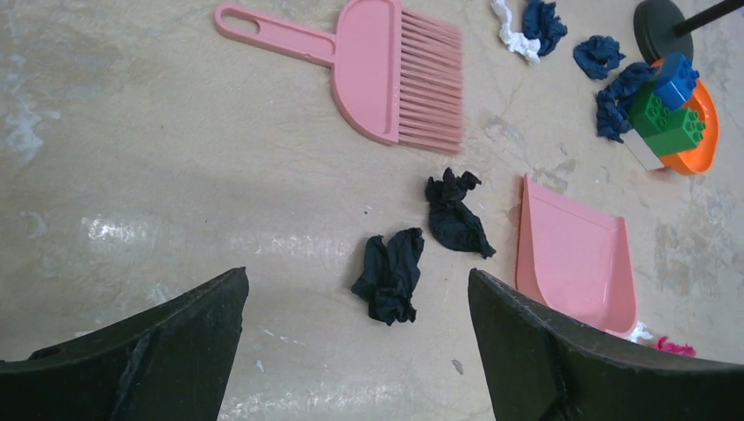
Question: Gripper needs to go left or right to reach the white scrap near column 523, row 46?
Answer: Right.

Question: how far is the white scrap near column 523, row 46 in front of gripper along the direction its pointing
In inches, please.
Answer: ~10.9 in.

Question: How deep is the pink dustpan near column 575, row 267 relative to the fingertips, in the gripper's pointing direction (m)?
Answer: ~0.120 m.

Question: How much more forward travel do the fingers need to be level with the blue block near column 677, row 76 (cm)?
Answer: ~28.3 cm.

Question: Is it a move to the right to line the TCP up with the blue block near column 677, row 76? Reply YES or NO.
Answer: YES.

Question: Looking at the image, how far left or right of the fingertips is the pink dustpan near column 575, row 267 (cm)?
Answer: Right: 19.8 cm.

